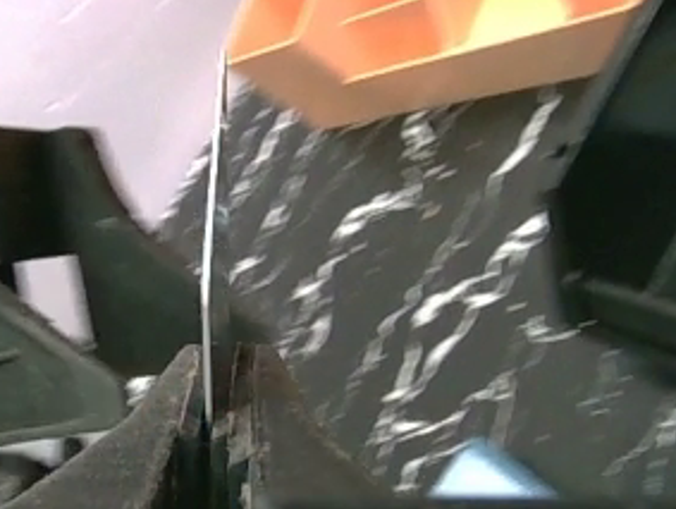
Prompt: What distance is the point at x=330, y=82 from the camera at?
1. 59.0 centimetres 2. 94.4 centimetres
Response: 1.

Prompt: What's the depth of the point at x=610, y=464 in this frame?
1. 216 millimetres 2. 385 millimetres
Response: 2.

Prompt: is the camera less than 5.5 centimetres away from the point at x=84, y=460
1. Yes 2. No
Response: 2.

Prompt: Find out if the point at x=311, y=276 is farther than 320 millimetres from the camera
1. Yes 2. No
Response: 1.

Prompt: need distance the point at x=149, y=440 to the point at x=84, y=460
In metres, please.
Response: 0.007 metres.

